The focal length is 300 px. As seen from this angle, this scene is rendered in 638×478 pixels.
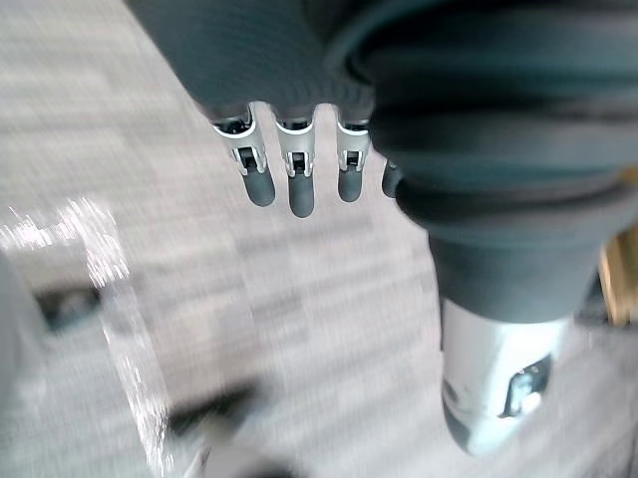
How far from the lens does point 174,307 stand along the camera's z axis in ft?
1.654

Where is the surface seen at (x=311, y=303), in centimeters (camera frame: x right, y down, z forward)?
(-3.3, 12.0, 63.5)

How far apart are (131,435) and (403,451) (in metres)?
0.598

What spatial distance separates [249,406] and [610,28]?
63.6 centimetres

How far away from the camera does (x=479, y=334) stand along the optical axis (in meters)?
0.065

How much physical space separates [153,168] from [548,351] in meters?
0.579

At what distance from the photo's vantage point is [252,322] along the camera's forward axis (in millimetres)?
568

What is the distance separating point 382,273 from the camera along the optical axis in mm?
730

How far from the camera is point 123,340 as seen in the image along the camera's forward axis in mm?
469

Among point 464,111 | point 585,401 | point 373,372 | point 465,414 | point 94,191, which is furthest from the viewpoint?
point 585,401

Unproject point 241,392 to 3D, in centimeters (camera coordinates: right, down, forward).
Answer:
(-15.6, 26.7, 54.8)

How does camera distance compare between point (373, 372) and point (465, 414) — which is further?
point (373, 372)

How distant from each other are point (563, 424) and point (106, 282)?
151.9 cm

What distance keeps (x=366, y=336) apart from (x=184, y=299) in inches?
15.81

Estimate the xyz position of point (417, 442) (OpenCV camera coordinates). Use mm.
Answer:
(227, 495, 758)

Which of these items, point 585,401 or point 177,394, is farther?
point 585,401

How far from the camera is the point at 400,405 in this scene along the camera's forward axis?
739 mm

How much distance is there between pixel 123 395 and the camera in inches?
18.44

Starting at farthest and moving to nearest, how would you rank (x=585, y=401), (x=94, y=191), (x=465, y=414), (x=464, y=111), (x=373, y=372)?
1. (x=585, y=401)
2. (x=373, y=372)
3. (x=94, y=191)
4. (x=465, y=414)
5. (x=464, y=111)

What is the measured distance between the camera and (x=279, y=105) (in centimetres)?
8.3

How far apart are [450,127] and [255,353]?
23.04 inches

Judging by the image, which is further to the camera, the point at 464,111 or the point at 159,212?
the point at 159,212

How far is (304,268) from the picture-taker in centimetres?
63.0
